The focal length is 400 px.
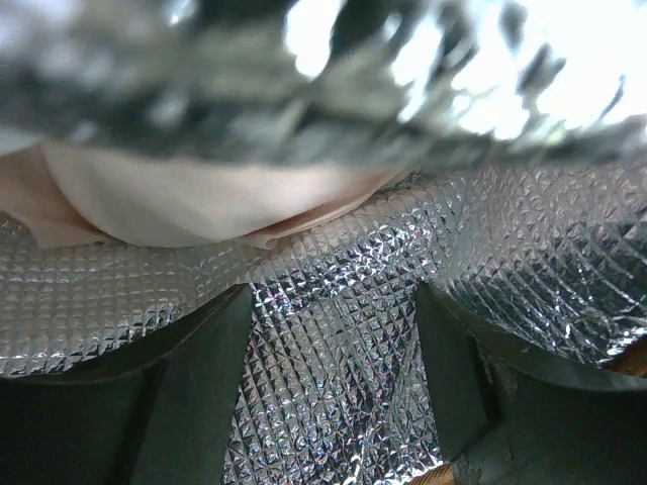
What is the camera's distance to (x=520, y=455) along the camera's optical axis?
67mm

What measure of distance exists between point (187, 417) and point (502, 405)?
0.214 feet

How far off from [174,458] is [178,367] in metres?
0.018

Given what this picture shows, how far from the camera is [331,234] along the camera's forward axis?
7.86 inches

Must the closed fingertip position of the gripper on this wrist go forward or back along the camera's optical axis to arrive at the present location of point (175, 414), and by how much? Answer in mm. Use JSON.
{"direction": "back", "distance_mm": 70}

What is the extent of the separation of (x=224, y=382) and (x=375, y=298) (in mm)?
97

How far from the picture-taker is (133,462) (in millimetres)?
68

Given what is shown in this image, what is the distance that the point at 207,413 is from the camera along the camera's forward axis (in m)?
0.099

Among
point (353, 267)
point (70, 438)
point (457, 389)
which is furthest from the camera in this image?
point (353, 267)

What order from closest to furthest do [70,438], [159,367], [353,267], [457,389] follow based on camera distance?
[70,438]
[159,367]
[457,389]
[353,267]

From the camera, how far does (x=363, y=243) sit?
199 mm

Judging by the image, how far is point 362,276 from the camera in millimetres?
197

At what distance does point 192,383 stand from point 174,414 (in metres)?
0.010

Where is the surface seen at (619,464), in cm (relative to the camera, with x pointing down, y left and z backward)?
(2.7, -3.5, -4.7)

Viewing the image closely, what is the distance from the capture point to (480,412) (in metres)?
0.081

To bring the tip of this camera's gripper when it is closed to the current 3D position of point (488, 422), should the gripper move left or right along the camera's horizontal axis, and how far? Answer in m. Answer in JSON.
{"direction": "right", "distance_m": 0.031}

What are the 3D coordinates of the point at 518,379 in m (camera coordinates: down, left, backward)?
(0.023, -0.032, -0.066)

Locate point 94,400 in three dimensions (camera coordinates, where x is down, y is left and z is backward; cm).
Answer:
(2.2, 3.2, -5.3)

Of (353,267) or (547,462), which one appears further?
(353,267)

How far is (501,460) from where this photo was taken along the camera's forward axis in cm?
7.4

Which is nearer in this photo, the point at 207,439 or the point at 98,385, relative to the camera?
the point at 98,385

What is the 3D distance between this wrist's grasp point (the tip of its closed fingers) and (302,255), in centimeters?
5.1

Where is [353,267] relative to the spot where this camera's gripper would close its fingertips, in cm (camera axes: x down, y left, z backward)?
(-0.7, -1.1, -4.7)

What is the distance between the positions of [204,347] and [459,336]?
6.3 cm

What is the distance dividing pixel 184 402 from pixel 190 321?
2.4 centimetres

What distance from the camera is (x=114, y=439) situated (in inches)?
2.38

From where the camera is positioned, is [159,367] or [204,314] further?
[204,314]
